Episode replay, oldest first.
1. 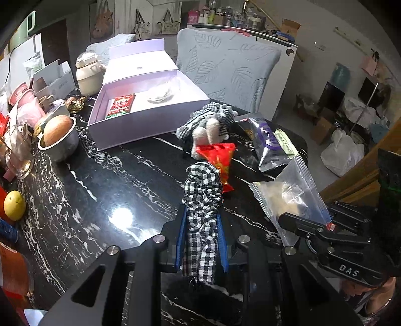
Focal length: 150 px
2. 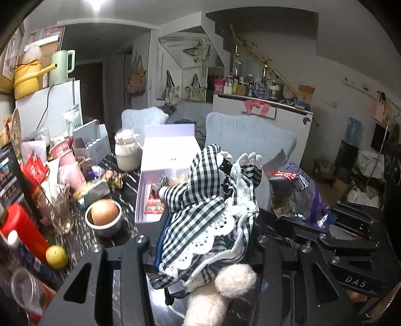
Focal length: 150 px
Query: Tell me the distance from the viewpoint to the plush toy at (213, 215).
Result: Around 7.1 cm
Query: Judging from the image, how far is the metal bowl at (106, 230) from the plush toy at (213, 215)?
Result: Around 31.3 cm
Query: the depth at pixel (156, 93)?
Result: Around 187.9 cm
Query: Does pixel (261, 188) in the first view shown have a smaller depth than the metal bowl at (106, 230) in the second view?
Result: Yep
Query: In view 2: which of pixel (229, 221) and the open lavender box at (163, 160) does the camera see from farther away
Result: The open lavender box at (163, 160)
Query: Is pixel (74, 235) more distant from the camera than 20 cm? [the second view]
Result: Yep
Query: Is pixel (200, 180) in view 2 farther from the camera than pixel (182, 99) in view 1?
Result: Nope
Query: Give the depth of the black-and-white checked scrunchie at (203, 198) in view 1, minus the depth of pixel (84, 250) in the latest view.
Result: -13.7 cm
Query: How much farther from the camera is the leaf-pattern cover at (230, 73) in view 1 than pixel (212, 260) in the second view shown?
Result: 46.0 cm
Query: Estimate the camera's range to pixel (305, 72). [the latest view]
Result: Around 135.9 cm
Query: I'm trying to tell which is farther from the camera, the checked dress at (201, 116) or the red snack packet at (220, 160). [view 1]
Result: The checked dress
